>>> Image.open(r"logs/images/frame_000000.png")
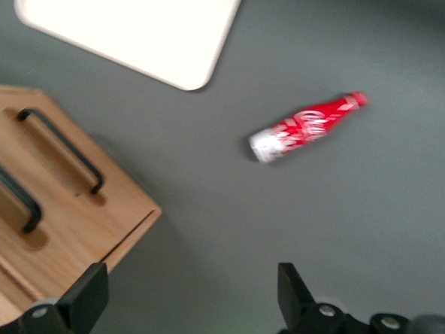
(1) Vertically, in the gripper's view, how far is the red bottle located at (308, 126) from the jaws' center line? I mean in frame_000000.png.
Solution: Approximately 3.2 in up.
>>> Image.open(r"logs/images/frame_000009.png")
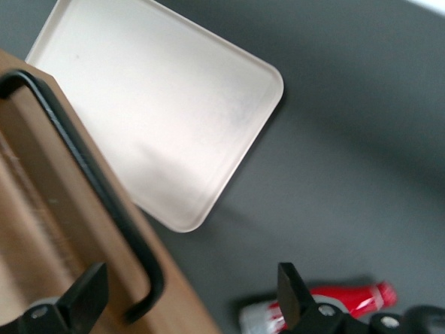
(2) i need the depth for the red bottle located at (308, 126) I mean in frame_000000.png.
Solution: Close to 18.5 in.
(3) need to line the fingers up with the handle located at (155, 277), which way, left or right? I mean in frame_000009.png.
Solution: Left for the handle located at (155, 277).
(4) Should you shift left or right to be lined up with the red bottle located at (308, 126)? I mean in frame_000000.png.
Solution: Going by the photo, right.
